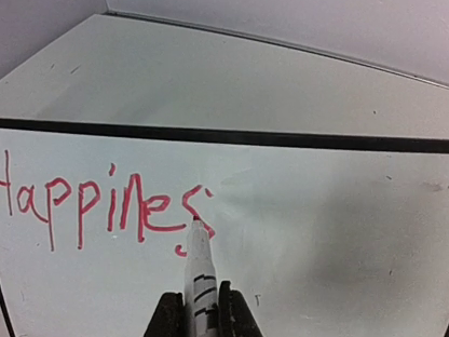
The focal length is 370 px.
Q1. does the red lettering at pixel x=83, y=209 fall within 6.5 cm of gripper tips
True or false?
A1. False

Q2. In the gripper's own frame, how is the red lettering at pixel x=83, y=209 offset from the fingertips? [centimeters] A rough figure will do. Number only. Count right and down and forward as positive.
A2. (-6, 4, 9)

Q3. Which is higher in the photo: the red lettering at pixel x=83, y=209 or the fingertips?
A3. The red lettering at pixel x=83, y=209

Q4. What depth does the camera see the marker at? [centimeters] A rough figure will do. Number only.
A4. 9

